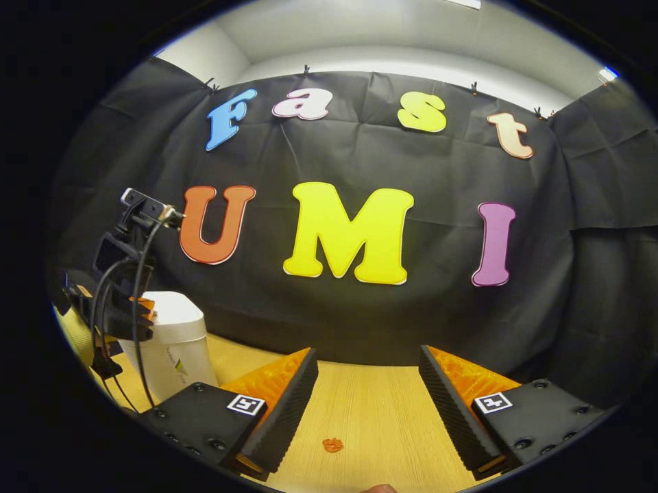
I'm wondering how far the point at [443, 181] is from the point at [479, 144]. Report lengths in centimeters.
26.3 cm
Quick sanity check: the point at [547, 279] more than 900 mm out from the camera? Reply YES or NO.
NO
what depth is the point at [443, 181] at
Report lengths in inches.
23.1 in
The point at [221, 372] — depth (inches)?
19.7 in
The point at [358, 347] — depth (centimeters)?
63.2 cm
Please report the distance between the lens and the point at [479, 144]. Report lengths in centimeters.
57.1 cm
